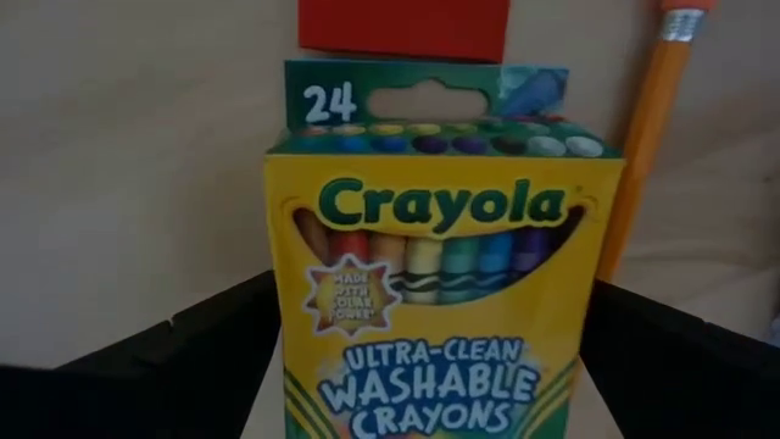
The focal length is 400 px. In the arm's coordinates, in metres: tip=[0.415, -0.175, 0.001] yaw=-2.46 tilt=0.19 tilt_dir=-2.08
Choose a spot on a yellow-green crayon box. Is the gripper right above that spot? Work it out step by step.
Yellow-green crayon box: pixel (436, 217)
Spot straight below the gripper: (429, 292)
Offset right in the image: about -0.005 m
Offset up in the image: about 0.027 m
Image right, in the arm's axes = (cos(yaw), sin(yaw)) = (cos(-2.46), sin(-2.46)) = (-0.777, -0.630)
Image up, in the arm's axes = (-sin(yaw), cos(yaw)) = (0.630, -0.777)
Move = offset right * image right + offset up * image up = -0.005 * (-0.777, -0.630) + 0.027 * (0.630, -0.777) = (0.021, -0.018) m
New position = tip + move = (0.415, -0.175) + (0.021, -0.018) = (0.436, -0.193) m
Length of the move = sqrt(0.021^2 + (-0.018)^2) = 0.028 m
Lined up (within 0.02 m)? 0.028 >= 0.02, so no
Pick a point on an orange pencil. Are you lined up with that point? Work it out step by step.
Orange pencil: pixel (664, 68)
Spot straight below the gripper: (429, 292)
Offset right in the image: about 0.057 m
Offset up in the image: about 0.058 m
Image right, in the arm's axes = (cos(yaw), sin(yaw)) = (cos(-2.46), sin(-2.46)) = (-0.777, -0.630)
Image up, in the arm's axes = (-sin(yaw), cos(yaw)) = (0.630, -0.777)
Move = offset right * image right + offset up * image up = 0.057 * (-0.777, -0.630) + 0.058 * (0.630, -0.777) = (-0.008, -0.081) m
New position = tip + move = (0.415, -0.175) + (-0.008, -0.081) = (0.407, -0.256) m
Length of the move = sqrt((-0.008)^2 + (-0.081)^2) = 0.081 m
Lined up (within 0.02 m)? 0.081 >= 0.02, so no
